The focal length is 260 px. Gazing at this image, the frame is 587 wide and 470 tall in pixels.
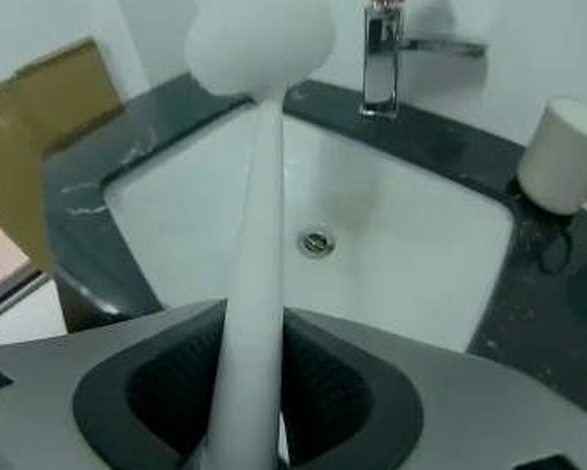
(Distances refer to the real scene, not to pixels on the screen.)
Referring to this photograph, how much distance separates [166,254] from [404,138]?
1.108ft

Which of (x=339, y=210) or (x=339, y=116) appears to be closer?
(x=339, y=210)

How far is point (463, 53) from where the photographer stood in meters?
0.248

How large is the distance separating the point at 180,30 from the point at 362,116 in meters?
0.566

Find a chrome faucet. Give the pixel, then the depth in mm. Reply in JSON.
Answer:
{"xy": [393, 48], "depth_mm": 259}

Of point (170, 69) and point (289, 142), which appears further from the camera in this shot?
point (170, 69)

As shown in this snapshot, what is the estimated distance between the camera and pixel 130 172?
35.4cm

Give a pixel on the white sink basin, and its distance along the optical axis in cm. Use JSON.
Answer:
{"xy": [414, 241], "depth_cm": 26.4}

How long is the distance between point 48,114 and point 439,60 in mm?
1164

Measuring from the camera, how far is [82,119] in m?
0.745

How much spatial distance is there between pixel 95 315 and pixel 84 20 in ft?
3.362

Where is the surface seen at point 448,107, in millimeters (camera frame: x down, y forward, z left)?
(-179, 348, -243)

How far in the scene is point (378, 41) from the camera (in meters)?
0.260

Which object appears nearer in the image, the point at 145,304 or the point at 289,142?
the point at 145,304

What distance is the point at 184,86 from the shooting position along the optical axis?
20.81 inches

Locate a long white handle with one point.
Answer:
(250,313)

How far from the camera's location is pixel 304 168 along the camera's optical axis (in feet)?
1.125

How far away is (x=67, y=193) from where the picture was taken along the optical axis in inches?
12.94

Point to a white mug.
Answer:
(572, 156)

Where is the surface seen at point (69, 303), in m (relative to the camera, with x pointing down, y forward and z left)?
(0.085, 0.223, 0.226)

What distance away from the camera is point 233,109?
43.5 centimetres
